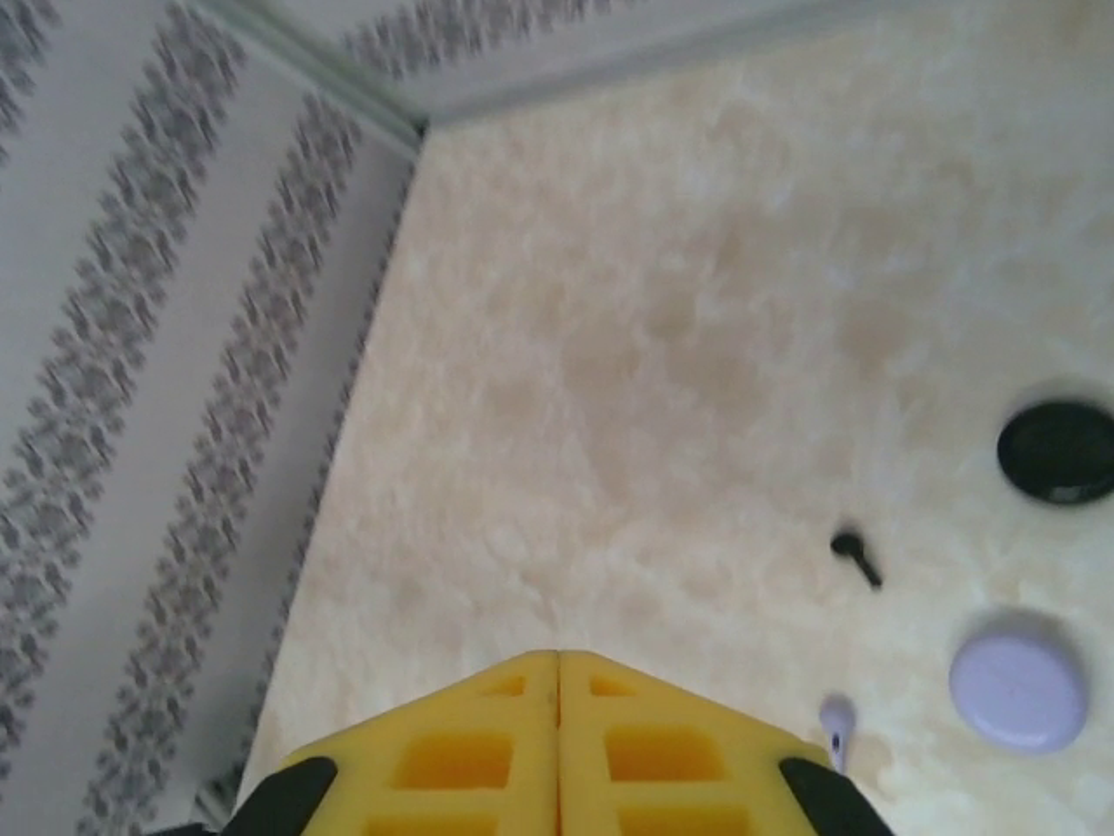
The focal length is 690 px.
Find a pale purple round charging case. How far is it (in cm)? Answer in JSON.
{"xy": [1019, 683], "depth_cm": 28.3}
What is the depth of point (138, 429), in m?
0.607
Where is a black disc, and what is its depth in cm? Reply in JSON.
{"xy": [1057, 443], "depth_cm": 29.6}
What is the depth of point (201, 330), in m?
0.638
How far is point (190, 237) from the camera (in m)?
0.622
